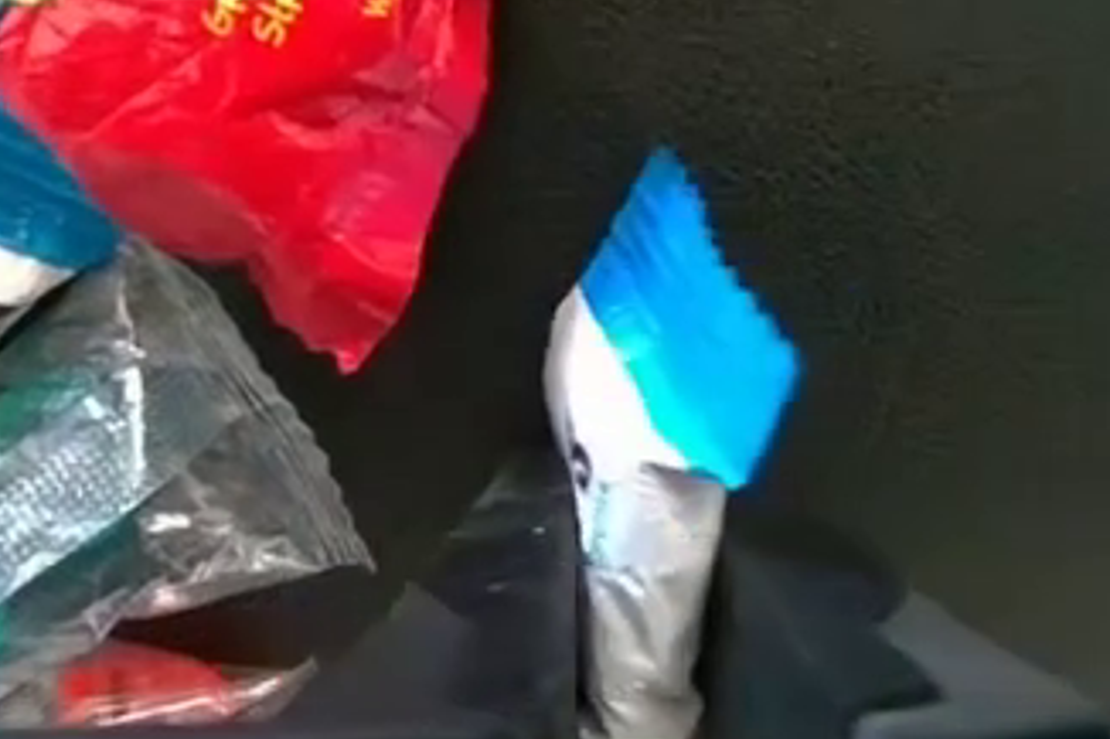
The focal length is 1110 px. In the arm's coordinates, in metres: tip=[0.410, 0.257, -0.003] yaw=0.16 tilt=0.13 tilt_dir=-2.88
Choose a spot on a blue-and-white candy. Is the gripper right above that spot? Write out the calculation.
Blue-and-white candy: at (645, 495)
Going straight down, the gripper lands at: (649, 493)
Gap right in the image: about 0.001 m
Gap up in the image: about 0.013 m
Image right, in the arm's axes = (cos(yaw), sin(yaw)) = (cos(0.16), sin(0.16)) = (0.987, 0.159)
Image up, in the arm's axes = (-sin(yaw), cos(yaw)) = (-0.159, 0.987)
Move = gap right * image right + gap up * image up = 0.001 * (0.987, 0.159) + 0.013 * (-0.159, 0.987) = (-0.001, 0.013) m
Target = tip + move = (0.410, 0.257) + (-0.001, 0.013) = (0.409, 0.270) m
Length of the move = sqrt((-0.001)^2 + 0.013^2) = 0.013 m
Lined up (within 0.02 m)? 0.013 < 0.02, so yes
